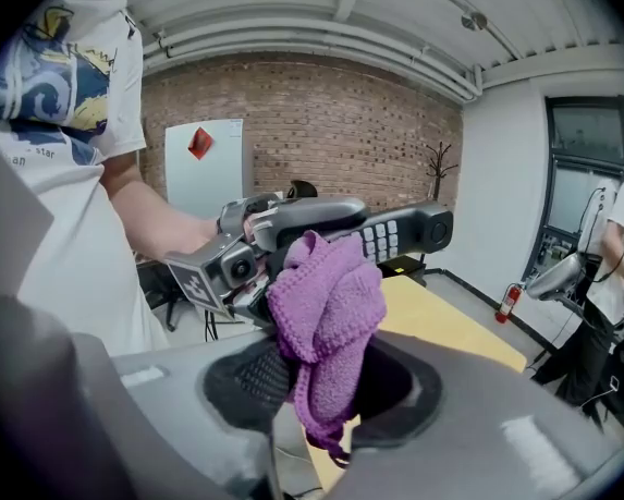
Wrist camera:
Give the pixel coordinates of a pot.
pot not visible
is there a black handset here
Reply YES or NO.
YES
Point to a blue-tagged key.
blue-tagged key not visible
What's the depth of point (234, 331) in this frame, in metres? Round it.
1.2
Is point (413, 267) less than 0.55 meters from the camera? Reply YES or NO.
NO
